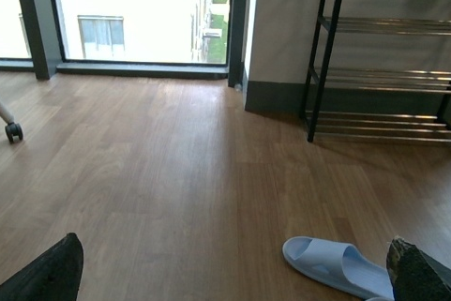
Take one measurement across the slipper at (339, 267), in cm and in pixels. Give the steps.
Real size ≈ 8.5 cm
Opposite edges: (332, 286), (348, 244)
Apparent size = √((348 - 332)² + (286 - 244)²) = 45 px
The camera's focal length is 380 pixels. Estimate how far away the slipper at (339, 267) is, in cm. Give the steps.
Distance from the camera = focal length · real size / apparent size = 380 · 8.5 / 45 = 71.8 cm
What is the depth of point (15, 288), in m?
0.075
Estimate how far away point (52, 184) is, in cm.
97.1
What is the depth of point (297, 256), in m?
0.745
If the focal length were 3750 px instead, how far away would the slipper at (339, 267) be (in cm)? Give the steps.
Distance from the camera = focal length · real size / apparent size = 3750 · 8.5 / 45 = 708.3 cm
